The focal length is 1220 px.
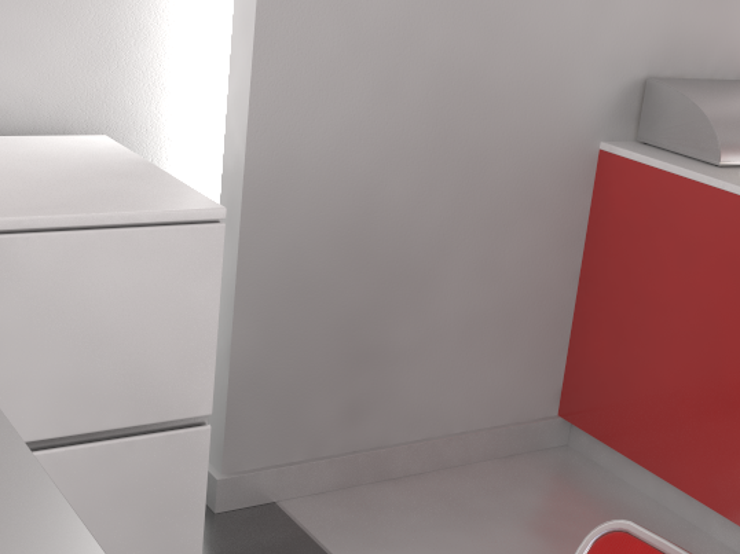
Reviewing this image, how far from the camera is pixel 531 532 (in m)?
2.96

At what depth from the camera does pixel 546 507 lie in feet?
10.1

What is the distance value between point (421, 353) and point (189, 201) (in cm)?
110

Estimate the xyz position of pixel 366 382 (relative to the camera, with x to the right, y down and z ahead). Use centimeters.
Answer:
(-1, 26, 305)

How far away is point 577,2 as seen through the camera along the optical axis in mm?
3026

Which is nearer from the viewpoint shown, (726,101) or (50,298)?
(50,298)

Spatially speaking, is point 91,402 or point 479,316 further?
point 479,316

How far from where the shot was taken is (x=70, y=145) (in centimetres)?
250

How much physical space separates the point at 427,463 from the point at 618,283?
0.69 meters

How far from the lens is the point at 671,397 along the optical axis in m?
3.06

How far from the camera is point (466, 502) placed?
10.1ft

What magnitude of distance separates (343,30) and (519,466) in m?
1.31

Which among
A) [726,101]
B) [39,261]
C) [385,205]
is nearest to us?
[39,261]

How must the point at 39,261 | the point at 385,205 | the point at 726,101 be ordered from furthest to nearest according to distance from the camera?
the point at 726,101
the point at 385,205
the point at 39,261

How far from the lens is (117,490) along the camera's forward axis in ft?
7.25

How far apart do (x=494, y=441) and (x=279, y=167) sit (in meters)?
1.06

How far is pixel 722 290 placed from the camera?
2.89 meters

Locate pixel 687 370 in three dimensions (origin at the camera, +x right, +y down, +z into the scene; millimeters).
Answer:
(788, 232, 3009)

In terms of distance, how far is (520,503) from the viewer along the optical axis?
3.10 metres

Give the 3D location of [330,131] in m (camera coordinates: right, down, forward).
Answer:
(-0.09, -0.33, 2.77)

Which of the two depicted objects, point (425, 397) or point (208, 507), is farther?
point (425, 397)

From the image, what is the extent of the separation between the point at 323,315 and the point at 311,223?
9.4 inches

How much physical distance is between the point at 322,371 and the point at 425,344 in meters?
0.30
